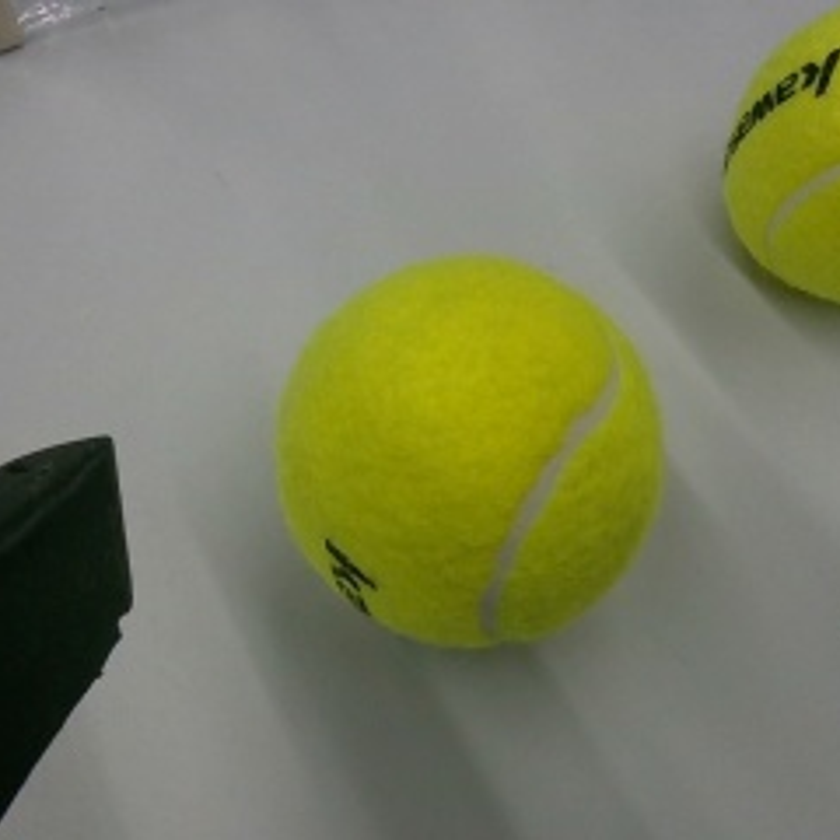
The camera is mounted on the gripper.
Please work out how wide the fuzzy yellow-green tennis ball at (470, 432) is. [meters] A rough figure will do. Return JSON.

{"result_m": 0.06}

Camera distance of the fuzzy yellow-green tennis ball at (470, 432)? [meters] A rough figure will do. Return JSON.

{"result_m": 0.10}

